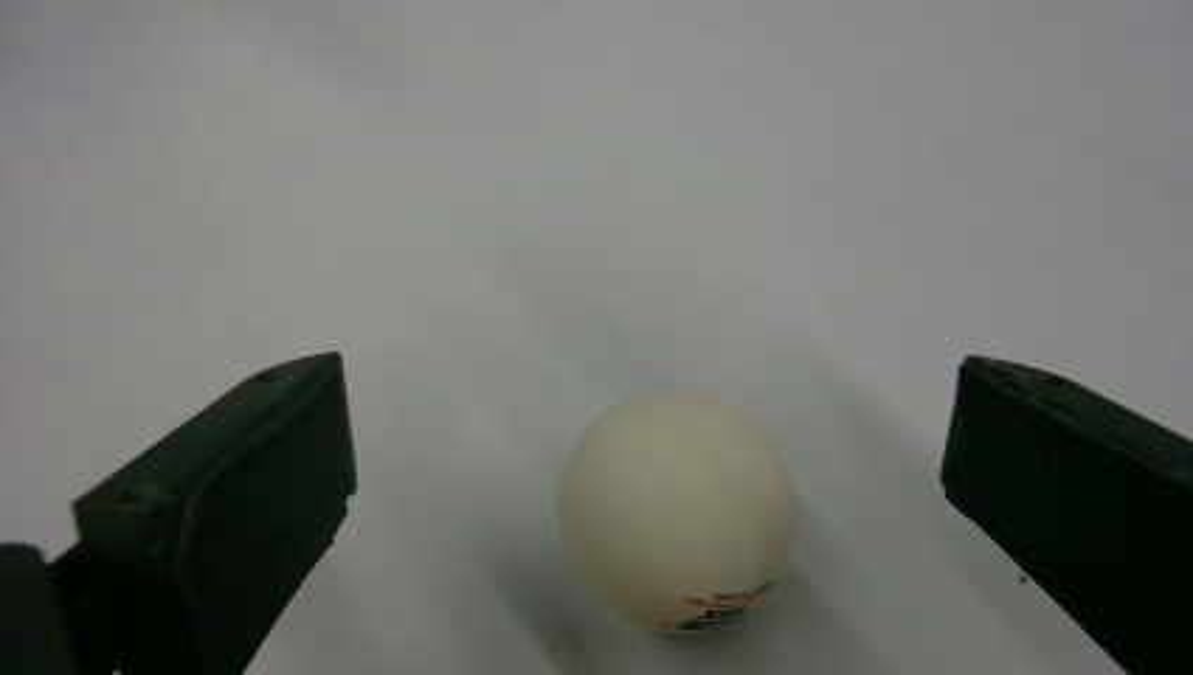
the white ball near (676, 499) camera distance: 0.090 m.
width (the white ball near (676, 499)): 0.037 m.
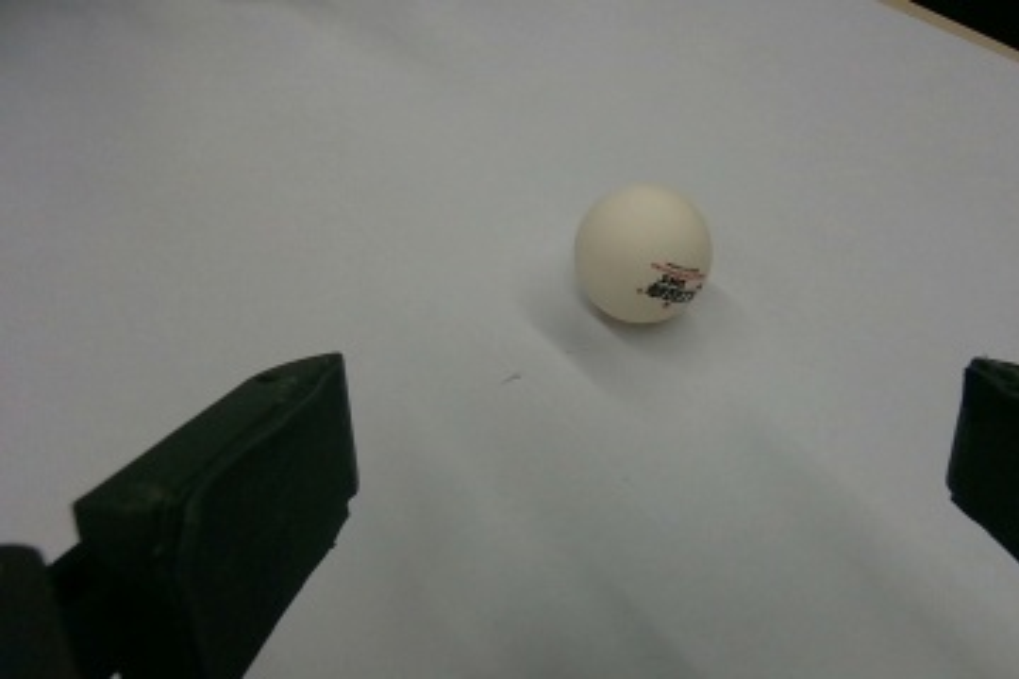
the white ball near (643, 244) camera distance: 0.161 m.
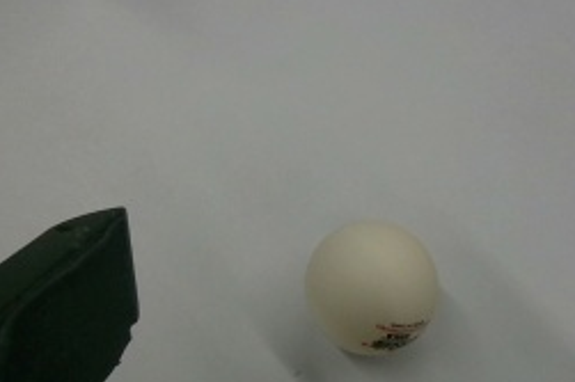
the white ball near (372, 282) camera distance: 0.135 m.
